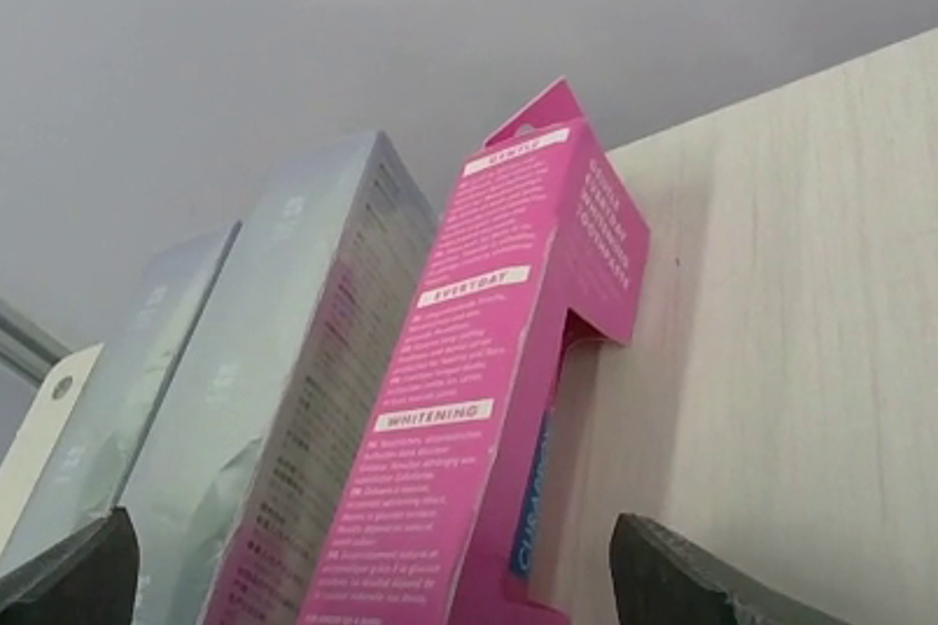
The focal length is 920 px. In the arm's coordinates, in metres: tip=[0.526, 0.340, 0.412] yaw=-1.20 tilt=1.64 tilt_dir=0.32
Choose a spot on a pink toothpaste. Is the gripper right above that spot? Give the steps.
Pink toothpaste: at (437, 623)
Going straight down, the gripper lands at: (391, 555)
Gap right in the picture ≈ 0.007 m
Gap up in the picture ≈ -0.016 m
Picture right, in the arm's axes = (cos(yaw), sin(yaw)) = (cos(-1.20), sin(-1.20)) = (0.362, -0.932)
Picture up, in the arm's axes = (-sin(yaw), cos(yaw)) = (0.932, 0.362)
Move = gap right × picture right + gap up × picture up = 0.007 × (0.362, -0.932) + (-0.016) × (0.932, 0.362) = (-0.012, -0.012) m
Target = tip + move = (0.526, 0.340) + (-0.012, -0.012) = (0.514, 0.328) m
Length of the move = √((-0.012)² + (-0.012)²) = 0.017 m
Lined up (within 0.02 m)? 0.017 < 0.02, so yes
